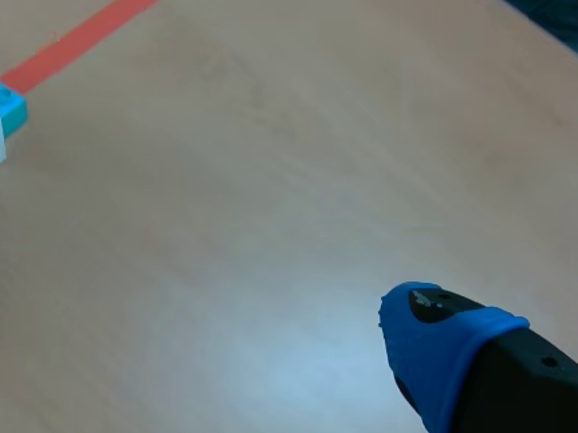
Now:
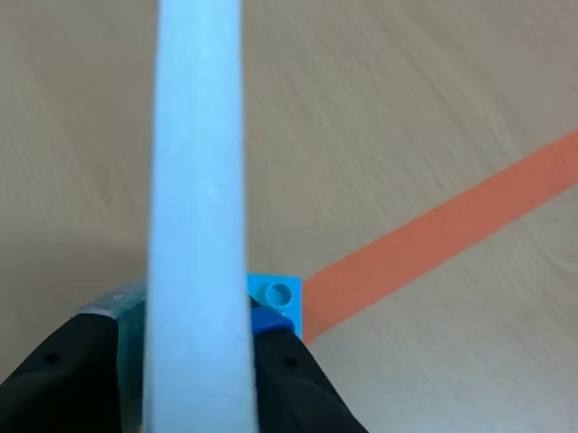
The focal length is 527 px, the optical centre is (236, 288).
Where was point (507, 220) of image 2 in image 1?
[139, 20]
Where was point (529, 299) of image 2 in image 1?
[158, 53]
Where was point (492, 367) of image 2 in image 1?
[144, 86]
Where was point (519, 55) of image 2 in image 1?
out of view
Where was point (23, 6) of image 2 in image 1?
out of view
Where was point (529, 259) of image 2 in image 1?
[154, 36]
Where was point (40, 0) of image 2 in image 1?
out of view
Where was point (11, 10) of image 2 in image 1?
out of view
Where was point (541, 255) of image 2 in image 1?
[161, 33]
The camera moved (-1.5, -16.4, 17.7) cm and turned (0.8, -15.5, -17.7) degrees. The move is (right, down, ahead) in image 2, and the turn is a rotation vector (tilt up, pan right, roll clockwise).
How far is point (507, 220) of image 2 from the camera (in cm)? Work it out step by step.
Match in image 1: (139, 20)
Lens distortion: small
With the camera's turn undone = (139, 20) rotated by (-0.8, 15.5, 17.7) degrees = (366, 32)
Parallax in y = 32 - 220 = -188 px
Pixels from centre = 32 - 288 = -256 px
Depth = (focal length * move down - pixels from centre * move ahead) / parallax = (527 * (-16.4) - (-256) * 17.7) / (-188) = (-8642.8 - (-4531.2)) / (-188) = -4111.6 / (-188) = 21.9 cm
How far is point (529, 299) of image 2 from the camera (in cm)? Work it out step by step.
Match in image 1: (158, 53)
Lens distortion: small
With the camera's turn undone = (158, 53) rotated by (-0.8, 15.5, 17.7) degrees = (374, 68)
Parallax in y = 68 - 299 = -231 px
Pixels from centre = 68 - 288 = -220 px
Depth = (focal length * move down - pixels from centre * move ahead) / parallax = (527 * (-16.4) - (-220) * 17.7) / (-231) = (-8642.8 - (-3894)) / (-231) = -4748.8 / (-231) = 20.6 cm
